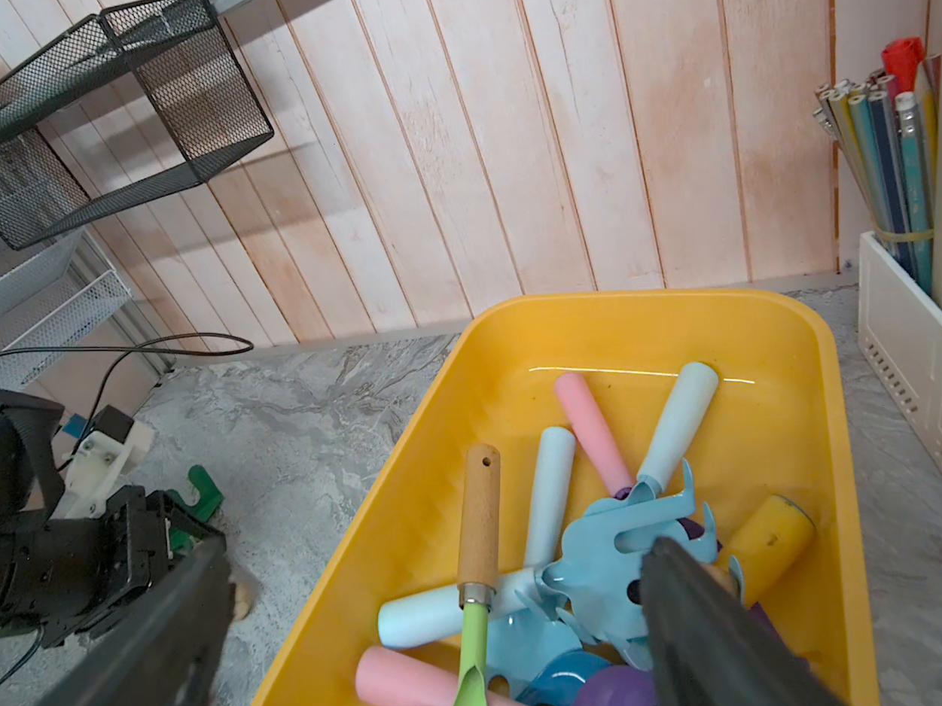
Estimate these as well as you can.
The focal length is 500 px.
From the wrist camera's view, if the gripper slides right, is it moving toward or away from the light blue hand rake near 631,540?
Toward

Would a small rightward step of the gripper, as seen by the wrist camera, shrink its side-to-side gap to the light blue hand rake near 631,540?
Yes

